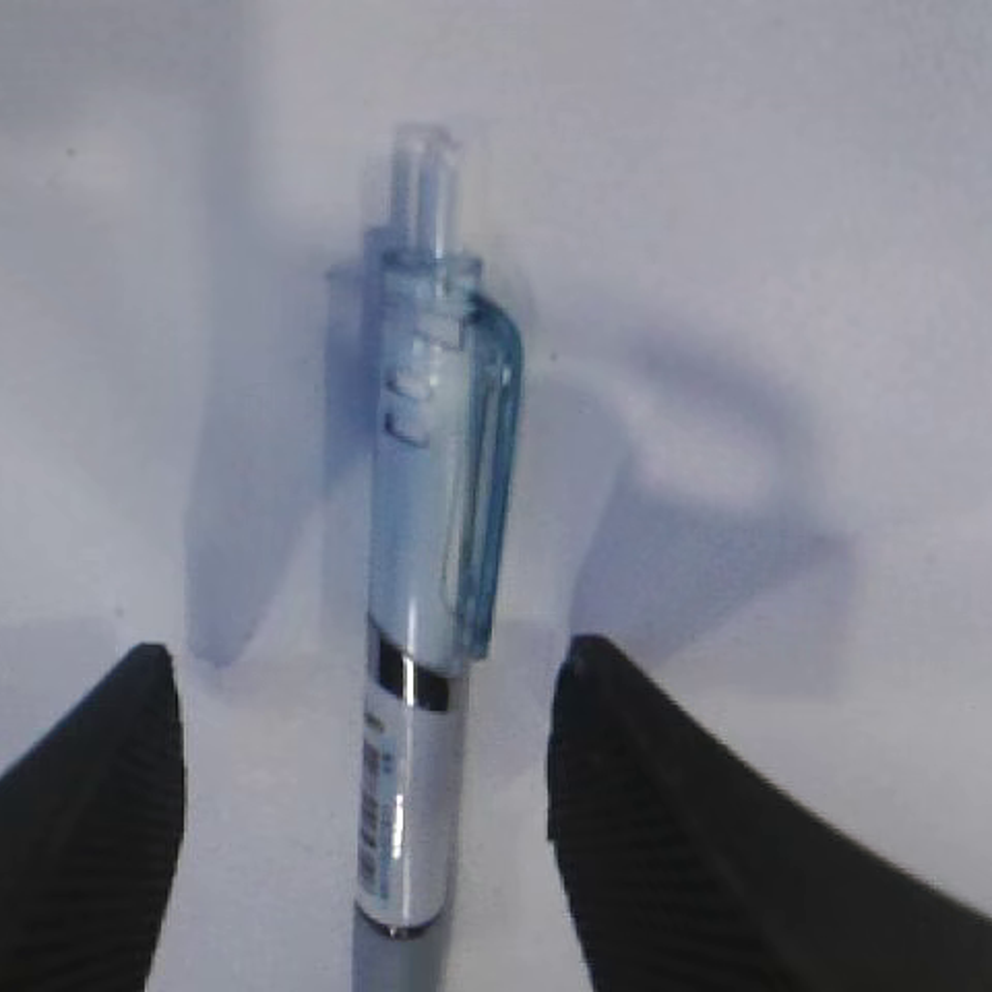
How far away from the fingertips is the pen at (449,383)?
3.7 cm

